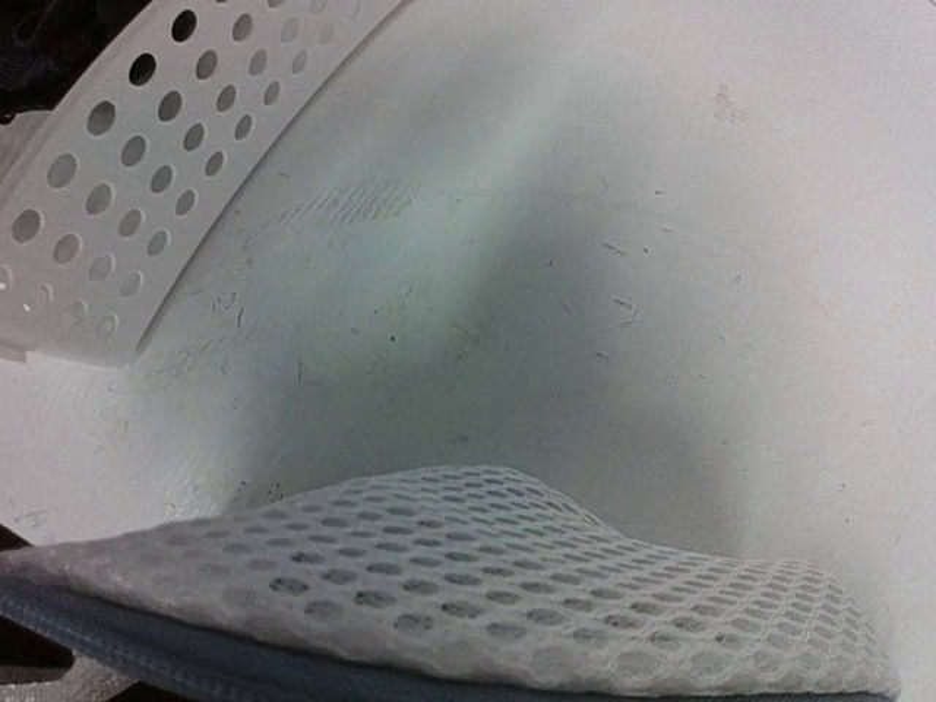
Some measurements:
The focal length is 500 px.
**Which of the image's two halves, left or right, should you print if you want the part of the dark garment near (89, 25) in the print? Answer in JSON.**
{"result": "left"}

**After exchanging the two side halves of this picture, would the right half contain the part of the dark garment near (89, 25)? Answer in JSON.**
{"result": "yes"}

